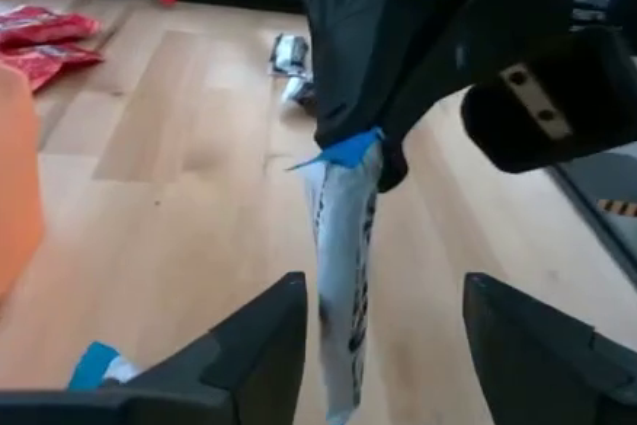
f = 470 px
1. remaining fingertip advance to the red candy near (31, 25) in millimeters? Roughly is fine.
roughly 269 mm
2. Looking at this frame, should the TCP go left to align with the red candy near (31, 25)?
yes
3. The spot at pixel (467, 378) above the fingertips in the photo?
no
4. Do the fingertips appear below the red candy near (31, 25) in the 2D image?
yes
